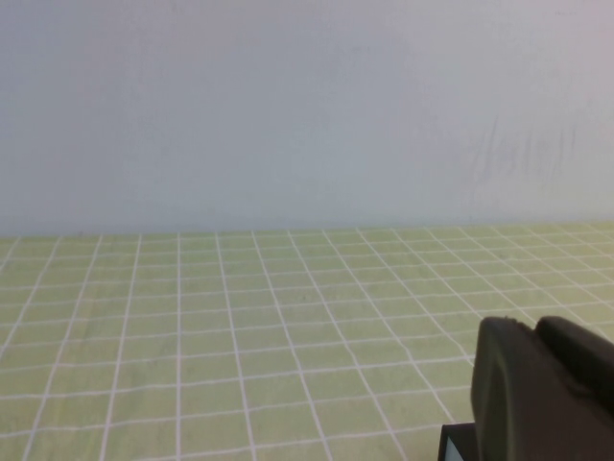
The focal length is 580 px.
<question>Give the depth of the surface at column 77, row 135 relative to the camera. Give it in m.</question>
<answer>0.667</answer>
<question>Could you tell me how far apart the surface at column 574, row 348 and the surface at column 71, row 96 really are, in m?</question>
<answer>0.652</answer>
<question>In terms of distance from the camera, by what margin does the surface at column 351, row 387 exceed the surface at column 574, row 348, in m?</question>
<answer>0.352</answer>
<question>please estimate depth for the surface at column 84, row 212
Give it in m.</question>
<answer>0.707</answer>
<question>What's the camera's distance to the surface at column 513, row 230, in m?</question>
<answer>0.801</answer>
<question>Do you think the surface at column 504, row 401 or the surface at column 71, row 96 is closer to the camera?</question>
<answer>surface at column 504, row 401</answer>
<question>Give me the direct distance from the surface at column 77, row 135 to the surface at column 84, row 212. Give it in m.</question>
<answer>0.095</answer>
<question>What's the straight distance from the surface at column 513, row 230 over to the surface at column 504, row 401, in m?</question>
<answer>0.755</answer>
